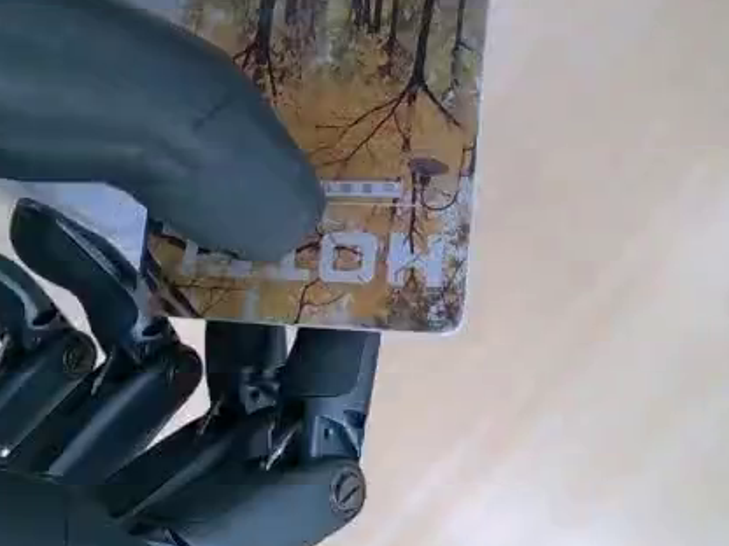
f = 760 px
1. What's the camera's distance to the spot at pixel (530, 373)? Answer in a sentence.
In this image, the depth of the spot at pixel (530, 373) is roughly 0.322 meters.
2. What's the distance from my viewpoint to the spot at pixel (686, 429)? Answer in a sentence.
The spot at pixel (686, 429) has a depth from the camera of 0.386 meters.
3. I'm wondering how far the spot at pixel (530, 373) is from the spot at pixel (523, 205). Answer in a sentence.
Going straight from the spot at pixel (523, 205) to the spot at pixel (530, 373) covers 0.079 meters.
